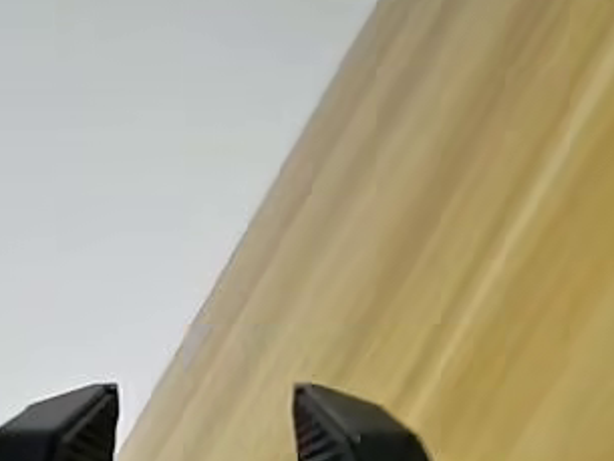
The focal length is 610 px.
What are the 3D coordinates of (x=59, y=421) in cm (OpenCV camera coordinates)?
(-3.0, 2.3, 6.8)

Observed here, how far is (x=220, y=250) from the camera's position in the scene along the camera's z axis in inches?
22.59

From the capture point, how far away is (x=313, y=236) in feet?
1.572

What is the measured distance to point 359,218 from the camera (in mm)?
424

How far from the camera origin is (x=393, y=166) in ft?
1.403

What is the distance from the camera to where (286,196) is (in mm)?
579

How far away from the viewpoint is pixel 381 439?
71 millimetres

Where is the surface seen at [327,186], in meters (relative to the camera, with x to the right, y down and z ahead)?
(0.014, -0.034, 0.512)

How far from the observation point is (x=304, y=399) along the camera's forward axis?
9.0 cm

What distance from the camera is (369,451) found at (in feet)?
0.227

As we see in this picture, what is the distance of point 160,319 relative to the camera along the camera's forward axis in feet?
1.806
